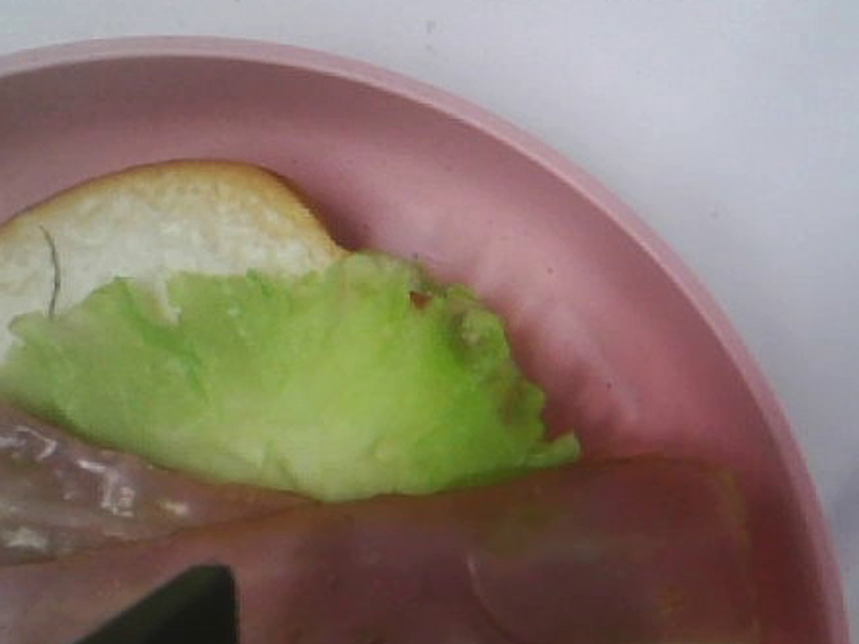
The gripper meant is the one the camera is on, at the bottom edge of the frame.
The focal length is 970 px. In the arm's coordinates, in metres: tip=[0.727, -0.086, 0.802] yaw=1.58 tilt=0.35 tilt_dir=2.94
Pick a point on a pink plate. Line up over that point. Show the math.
Pink plate: at (409, 170)
Where the gripper would land: (540, 587)
Gap right in the picture ~ -0.021 m
Gap up in the picture ~ 0.067 m
Picture right, in the arm's axes = (cos(yaw), sin(yaw)) = (cos(1.58), sin(1.58)) = (-0.009, 1.000)
Picture up, in the arm's axes = (-sin(yaw), cos(yaw)) = (-1.000, -0.009)
Move = gap right * picture right + gap up * picture up = -0.021 * (-0.009, 1.000) + 0.067 * (-1.000, -0.009) = (-0.067, -0.022) m
Goal = tip + move = (0.727, -0.086) + (-0.067, -0.022) = (0.660, -0.108) m
Distance to move = sqrt((-0.067)**2 + (-0.022)**2) = 0.071 m
Lined up to begin with (within 0.02 m)? 0.071 >= 0.02, so no
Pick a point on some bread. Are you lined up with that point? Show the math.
Bread: at (149, 223)
Where the gripper would land: (540, 587)
Gap right in the picture ~ -0.061 m
Gap up in the picture ~ 0.056 m
Picture right, in the arm's axes = (cos(yaw), sin(yaw)) = (cos(1.58), sin(1.58)) = (-0.009, 1.000)
Picture up, in the arm's axes = (-sin(yaw), cos(yaw)) = (-1.000, -0.009)
Move = gap right * picture right + gap up * picture up = -0.061 * (-0.009, 1.000) + 0.056 * (-1.000, -0.009) = (-0.055, -0.062) m
Goal = tip + move = (0.727, -0.086) + (-0.055, -0.062) = (0.672, -0.148) m
Distance to move = sqrt((-0.055)**2 + (-0.062)**2) = 0.083 m
Lined up (within 0.02 m)? 0.083 >= 0.02, so no
